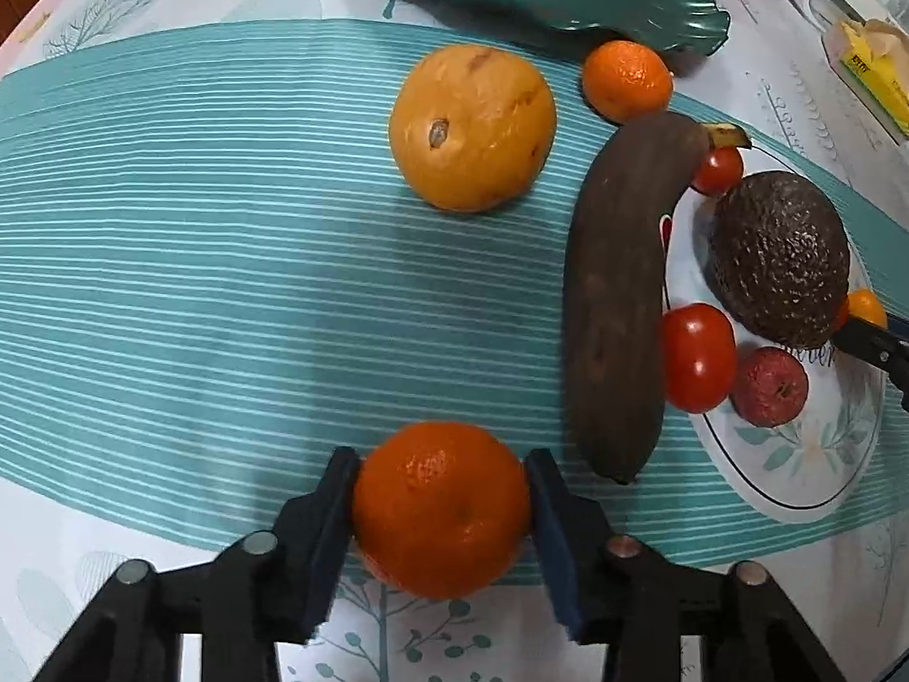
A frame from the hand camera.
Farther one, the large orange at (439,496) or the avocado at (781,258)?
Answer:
avocado
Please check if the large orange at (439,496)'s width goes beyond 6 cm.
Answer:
no
